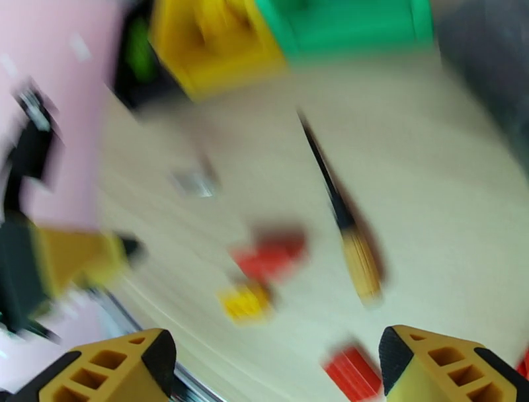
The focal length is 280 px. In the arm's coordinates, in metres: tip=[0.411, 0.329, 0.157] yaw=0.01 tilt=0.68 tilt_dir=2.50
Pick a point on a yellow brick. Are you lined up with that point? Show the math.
Yellow brick: pixel (246, 300)
Where the gripper would land if lowered vertically: (371, 258)
Offset right in the image ≈ -0.119 m
Offset up in the image ≈ -0.057 m
Image right, in the arm's axes = (cos(yaw), sin(yaw)) = (cos(0.01), sin(0.01)) = (1.000, 0.010)
Image up, in the arm's axes = (-sin(yaw), cos(yaw)) = (-0.010, 1.000)
Move = offset right * image right + offset up * image up = -0.119 * (1.000, 0.010) + (-0.057) * (-0.010, 1.000) = (-0.118, -0.058) m
Target = tip + move = (0.411, 0.329) + (-0.118, -0.058) = (0.293, 0.271) m
Length of the move = sqrt((-0.118)^2 + (-0.058)^2) = 0.131 m
Lined up (within 0.02 m)? 0.131 >= 0.02, so no
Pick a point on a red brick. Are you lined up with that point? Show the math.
Red brick: pixel (272, 255)
Where the gripper would land if lowered vertically: (371, 258)
Offset right in the image ≈ -0.081 m
Offset up in the image ≈ -0.002 m
Image right, in the arm's axes = (cos(yaw), sin(yaw)) = (cos(0.01), sin(0.01)) = (1.000, 0.010)
Image up, in the arm's axes = (-sin(yaw), cos(yaw)) = (-0.010, 1.000)
Move = offset right * image right + offset up * image up = -0.081 * (1.000, 0.010) + (-0.002) * (-0.010, 1.000) = (-0.081, -0.003) m
Target = tip + move = (0.411, 0.329) + (-0.081, -0.003) = (0.330, 0.326) m
Length of the move = sqrt((-0.081)^2 + (-0.003)^2) = 0.081 m
Lined up (within 0.02 m)? 0.081 >= 0.02, so no
